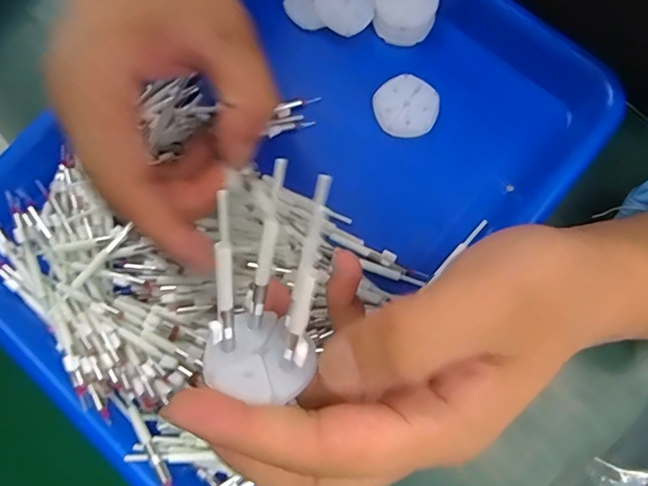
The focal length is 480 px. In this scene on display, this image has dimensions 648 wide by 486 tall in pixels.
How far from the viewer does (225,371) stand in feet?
0.530

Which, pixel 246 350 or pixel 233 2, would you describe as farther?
pixel 233 2

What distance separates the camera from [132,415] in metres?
0.242

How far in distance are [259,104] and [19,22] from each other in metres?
0.269

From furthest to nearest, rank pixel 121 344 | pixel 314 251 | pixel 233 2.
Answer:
pixel 314 251 → pixel 121 344 → pixel 233 2

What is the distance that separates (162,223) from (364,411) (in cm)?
10.5

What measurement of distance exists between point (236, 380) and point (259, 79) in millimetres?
116

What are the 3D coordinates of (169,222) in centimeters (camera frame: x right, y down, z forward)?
(-6.1, -0.8, 19.0)

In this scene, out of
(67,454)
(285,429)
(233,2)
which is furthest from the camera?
(67,454)

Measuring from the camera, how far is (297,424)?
145 mm

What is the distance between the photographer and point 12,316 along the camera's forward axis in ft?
0.861

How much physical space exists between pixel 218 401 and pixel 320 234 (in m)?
0.139

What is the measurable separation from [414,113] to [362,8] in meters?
0.076

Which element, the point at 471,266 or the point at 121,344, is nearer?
the point at 471,266

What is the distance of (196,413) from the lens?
150mm

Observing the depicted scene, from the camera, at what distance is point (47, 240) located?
277mm

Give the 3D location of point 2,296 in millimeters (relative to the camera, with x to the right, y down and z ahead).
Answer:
(-178, 30, 268)

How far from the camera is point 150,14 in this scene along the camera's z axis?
0.582 feet

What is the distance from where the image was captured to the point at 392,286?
266 mm

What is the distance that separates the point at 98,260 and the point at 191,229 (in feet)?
0.299

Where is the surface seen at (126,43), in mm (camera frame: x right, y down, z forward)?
(-71, -71, 172)

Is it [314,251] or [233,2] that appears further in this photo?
[314,251]

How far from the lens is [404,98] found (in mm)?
288
